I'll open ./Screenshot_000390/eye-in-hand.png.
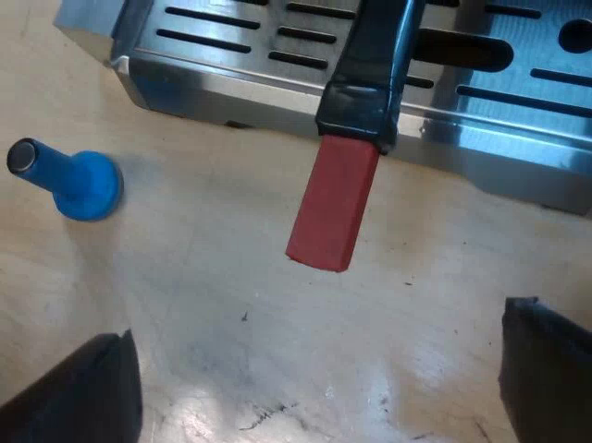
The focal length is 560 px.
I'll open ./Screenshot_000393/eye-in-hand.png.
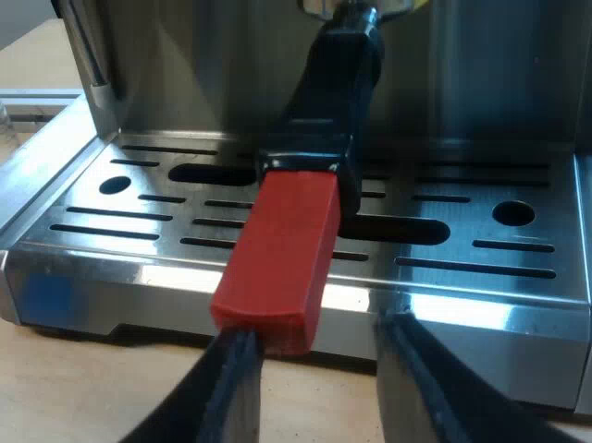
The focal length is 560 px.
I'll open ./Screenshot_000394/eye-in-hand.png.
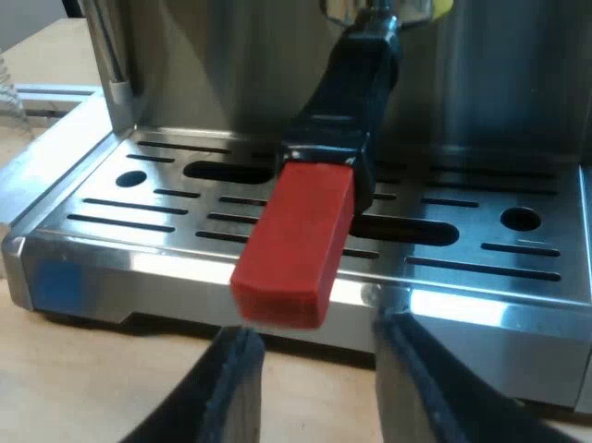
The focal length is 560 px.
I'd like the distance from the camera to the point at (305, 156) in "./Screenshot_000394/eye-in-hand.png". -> about 6.1 inches
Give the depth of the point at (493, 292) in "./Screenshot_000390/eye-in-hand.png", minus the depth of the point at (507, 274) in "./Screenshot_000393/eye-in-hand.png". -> 2.9 inches
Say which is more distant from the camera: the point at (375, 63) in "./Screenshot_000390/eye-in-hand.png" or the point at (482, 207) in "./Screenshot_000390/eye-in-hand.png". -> the point at (482, 207) in "./Screenshot_000390/eye-in-hand.png"
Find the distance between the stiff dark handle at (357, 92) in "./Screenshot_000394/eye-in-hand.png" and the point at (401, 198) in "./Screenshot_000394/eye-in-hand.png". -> about 5.3 inches
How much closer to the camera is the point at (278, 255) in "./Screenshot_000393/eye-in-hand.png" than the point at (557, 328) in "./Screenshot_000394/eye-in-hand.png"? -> 4.1 inches
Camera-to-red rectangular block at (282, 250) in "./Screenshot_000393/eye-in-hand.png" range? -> about 5.1 inches
